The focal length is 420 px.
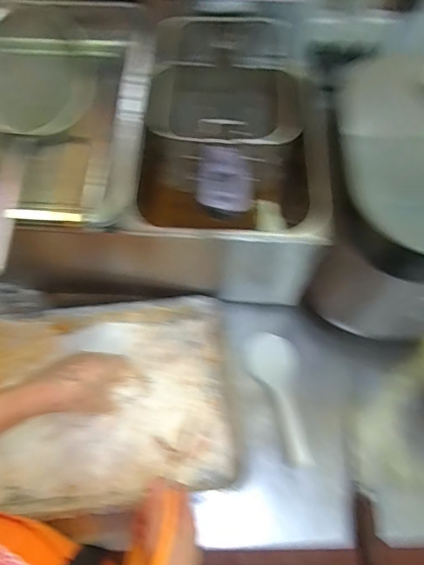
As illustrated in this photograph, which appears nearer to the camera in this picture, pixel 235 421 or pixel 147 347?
pixel 235 421

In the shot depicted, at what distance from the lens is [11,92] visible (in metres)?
0.66

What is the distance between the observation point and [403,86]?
56.7 cm

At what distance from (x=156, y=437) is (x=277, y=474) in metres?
0.18

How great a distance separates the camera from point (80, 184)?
1.758ft

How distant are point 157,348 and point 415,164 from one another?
16.02 inches

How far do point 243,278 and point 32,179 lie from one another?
0.34m

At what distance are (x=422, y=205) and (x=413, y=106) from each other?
148 mm

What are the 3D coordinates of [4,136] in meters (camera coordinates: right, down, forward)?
(-0.274, -0.179, 0.564)

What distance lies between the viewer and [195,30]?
64.7cm

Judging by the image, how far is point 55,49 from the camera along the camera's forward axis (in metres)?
0.68

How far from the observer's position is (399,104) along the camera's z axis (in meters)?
0.56

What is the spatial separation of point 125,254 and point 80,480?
1.041 ft

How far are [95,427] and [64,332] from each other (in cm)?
15.4

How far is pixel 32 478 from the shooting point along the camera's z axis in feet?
1.69

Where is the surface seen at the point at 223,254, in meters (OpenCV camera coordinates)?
(0.014, -0.032, 0.666)

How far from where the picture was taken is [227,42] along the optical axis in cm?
66.7

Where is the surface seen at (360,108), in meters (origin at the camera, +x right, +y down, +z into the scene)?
(0.174, -0.198, 0.553)

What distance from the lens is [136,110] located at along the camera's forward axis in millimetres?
572
